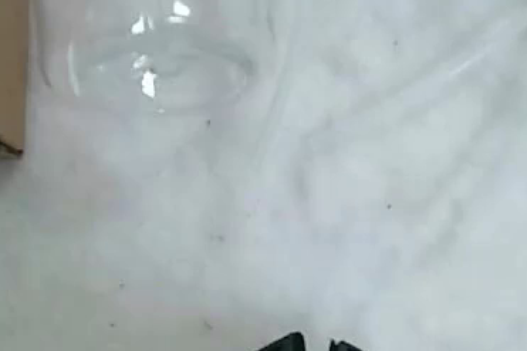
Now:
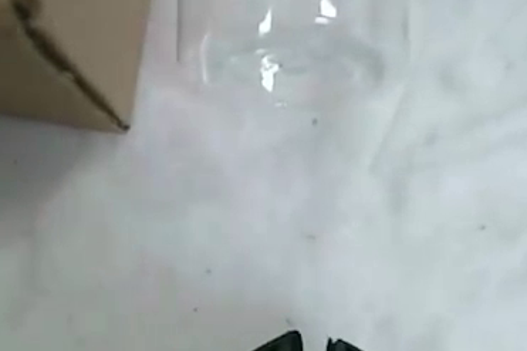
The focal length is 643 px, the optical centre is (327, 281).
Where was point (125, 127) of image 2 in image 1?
[18, 151]
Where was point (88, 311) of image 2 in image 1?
[5, 340]
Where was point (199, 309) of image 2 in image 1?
[116, 323]
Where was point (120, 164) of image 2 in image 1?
[18, 188]
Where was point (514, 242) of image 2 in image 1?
[424, 216]
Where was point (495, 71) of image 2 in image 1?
[382, 48]
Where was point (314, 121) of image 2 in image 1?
[209, 121]
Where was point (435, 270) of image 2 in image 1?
[348, 255]
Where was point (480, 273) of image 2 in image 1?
[394, 252]
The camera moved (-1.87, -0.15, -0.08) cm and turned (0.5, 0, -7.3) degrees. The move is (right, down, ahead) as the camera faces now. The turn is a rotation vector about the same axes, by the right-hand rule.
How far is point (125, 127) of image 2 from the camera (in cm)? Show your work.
In image 1: (18, 151)
Lens distortion: small
Without the rotation = (18, 151) rotated by (-0.5, 0, 7.3) degrees = (37, 119)
Disparity in x = 37 - 125 = -88 px
Pixels from centre = 37 - 327 = -290 px
Depth = (focal length * move right - pixels from centre * move ahead) / disparity = (643 * (-1.87) - (-290) * (-0.08)) / (-88) = (-1202.41 - 23.2) / (-88) = -1225.61 / (-88) = 13.9 cm
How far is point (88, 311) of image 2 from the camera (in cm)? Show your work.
In image 1: (5, 340)
Lens distortion: small
Without the rotation = (5, 340) rotated by (-0.5, 0, 7.3) degrees = (0, 304)
Disparity in x = 0 - 88 = -88 px
Pixels from centre = 0 - 327 = -327 px
Depth = (focal length * move right - pixels from centre * move ahead) / disparity = (643 * (-1.87) - (-327) * (-0.08)) / (-88) = (-1202.41 - 26.16) / (-88) = -1228.57 / (-88) = 14.0 cm
